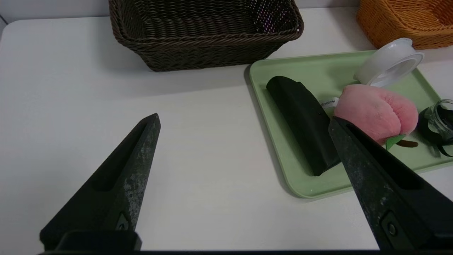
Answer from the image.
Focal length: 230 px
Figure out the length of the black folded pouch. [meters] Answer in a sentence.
I make the black folded pouch about 0.17 metres.
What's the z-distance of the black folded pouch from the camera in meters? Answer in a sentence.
The black folded pouch sits about 0.36 metres away.
